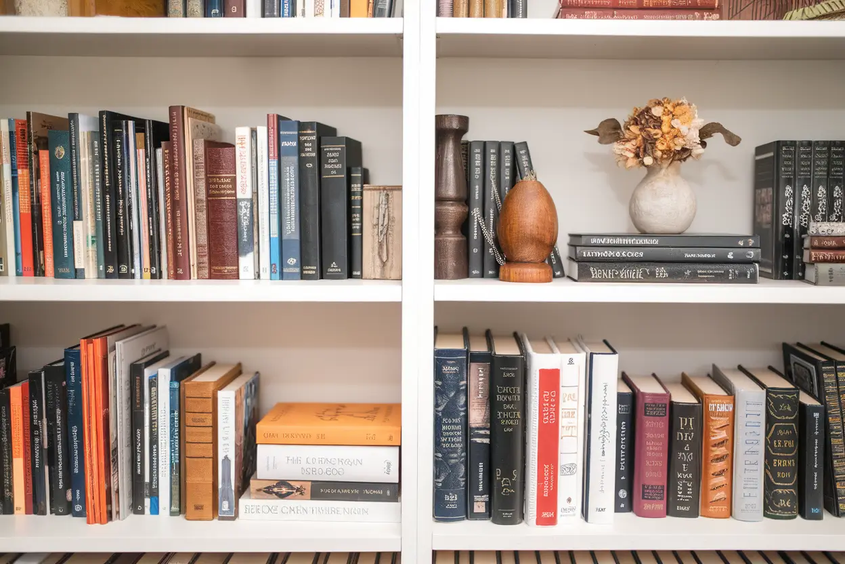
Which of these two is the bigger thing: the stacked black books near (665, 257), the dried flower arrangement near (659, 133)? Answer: stacked black books
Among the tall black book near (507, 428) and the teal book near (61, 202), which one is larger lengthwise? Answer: tall black book
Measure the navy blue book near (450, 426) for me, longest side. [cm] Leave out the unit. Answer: 23.9
